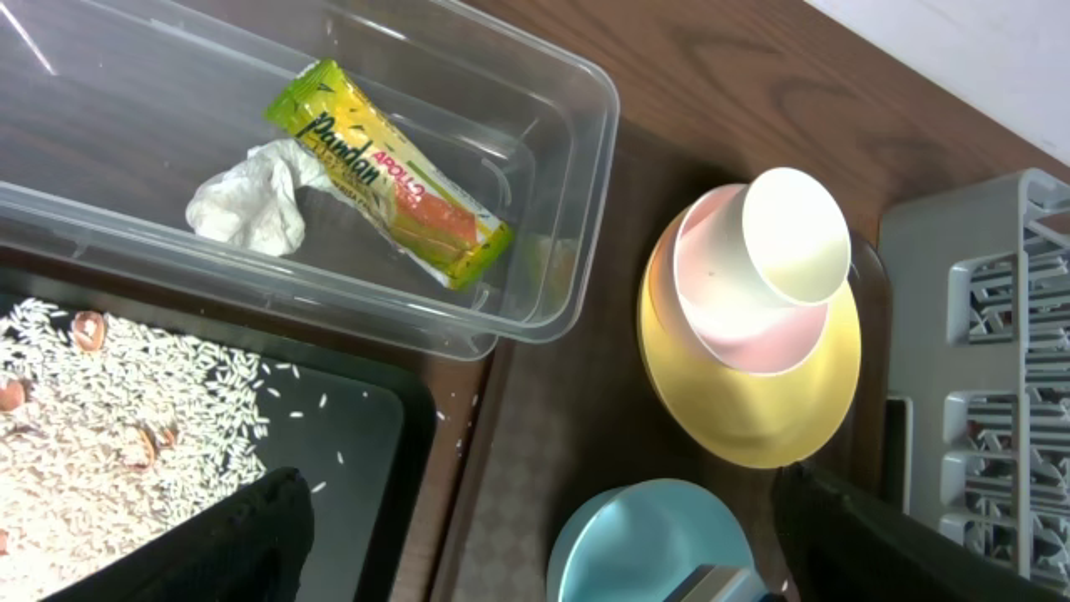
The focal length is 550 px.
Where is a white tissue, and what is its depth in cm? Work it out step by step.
Position in the image: (243, 214)
Opposite edges: (235, 166), (295, 248)
Span in the image = √((295 − 235)² + (248 − 166)²) = 102 px
Real span ≈ 4.7 cm
Distance from the camera = focal length × real span / span in the image = 550 × 4.7 / 102 = 25.3 cm
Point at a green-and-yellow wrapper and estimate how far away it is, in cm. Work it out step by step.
Position in the image: (425, 214)
Opposite edges: (292, 84), (484, 267)
Span in the image = √((484 − 292)² + (267 − 84)²) = 265 px
Real span ≈ 13.2 cm
Distance from the camera = focal length × real span / span in the image = 550 × 13.2 / 265 = 27.4 cm
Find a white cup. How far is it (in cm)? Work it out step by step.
Position in the image: (766, 249)
Opposite edges: (681, 245), (847, 232)
Span in the image = √((847 − 681)² + (245 − 232)²) = 167 px
Real span ≈ 9.2 cm
Distance from the camera = focal length × real span / span in the image = 550 × 9.2 / 167 = 30.3 cm
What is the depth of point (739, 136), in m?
0.418
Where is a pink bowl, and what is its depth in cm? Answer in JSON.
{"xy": [763, 340], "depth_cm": 35.7}
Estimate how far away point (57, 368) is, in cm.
24.2
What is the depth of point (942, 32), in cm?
47.8
